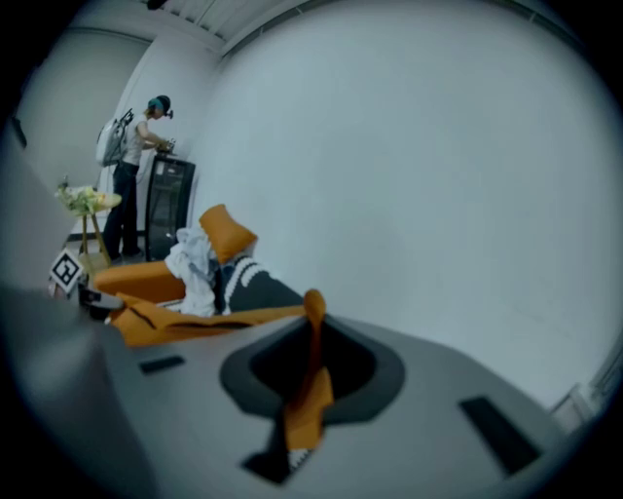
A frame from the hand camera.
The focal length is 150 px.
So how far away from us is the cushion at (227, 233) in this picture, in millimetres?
572 mm from the camera.
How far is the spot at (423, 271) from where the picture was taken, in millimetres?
I'd say 329 mm.
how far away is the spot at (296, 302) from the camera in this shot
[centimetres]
It's 48.5 cm away.
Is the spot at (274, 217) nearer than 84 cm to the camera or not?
yes
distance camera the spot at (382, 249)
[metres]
Approximately 0.382 m.
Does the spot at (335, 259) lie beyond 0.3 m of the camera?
yes
